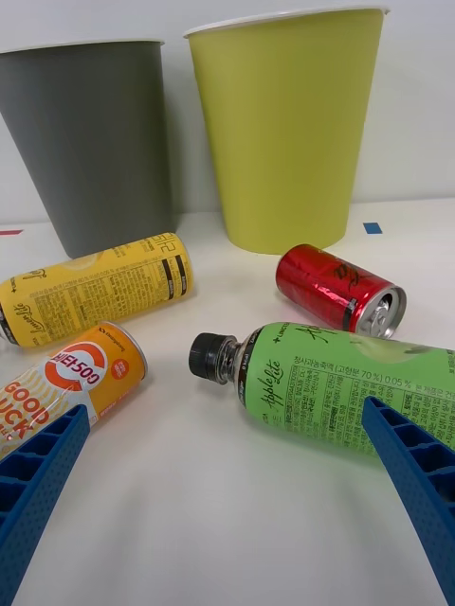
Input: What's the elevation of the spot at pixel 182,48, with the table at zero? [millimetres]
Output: Around 221 millimeters.
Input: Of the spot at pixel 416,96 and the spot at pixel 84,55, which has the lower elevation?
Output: The spot at pixel 416,96.
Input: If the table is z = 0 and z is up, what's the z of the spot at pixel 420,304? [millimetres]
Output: Around 0 millimeters.
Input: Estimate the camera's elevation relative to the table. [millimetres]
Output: Around 197 millimeters.
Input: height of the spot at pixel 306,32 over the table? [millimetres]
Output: Around 214 millimeters.
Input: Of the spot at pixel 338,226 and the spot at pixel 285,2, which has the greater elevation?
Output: The spot at pixel 285,2.
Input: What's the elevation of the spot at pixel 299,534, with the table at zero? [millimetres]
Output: Around 0 millimeters.
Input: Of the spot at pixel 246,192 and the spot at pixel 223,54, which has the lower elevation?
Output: The spot at pixel 246,192.
